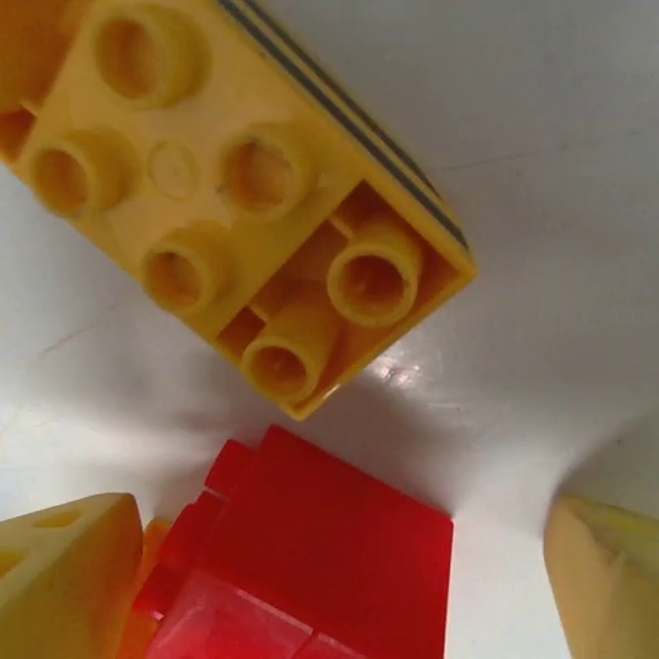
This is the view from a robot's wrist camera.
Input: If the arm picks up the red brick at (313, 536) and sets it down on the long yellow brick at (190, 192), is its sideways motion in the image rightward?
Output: no
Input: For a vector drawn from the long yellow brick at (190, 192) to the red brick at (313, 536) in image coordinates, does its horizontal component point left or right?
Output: right
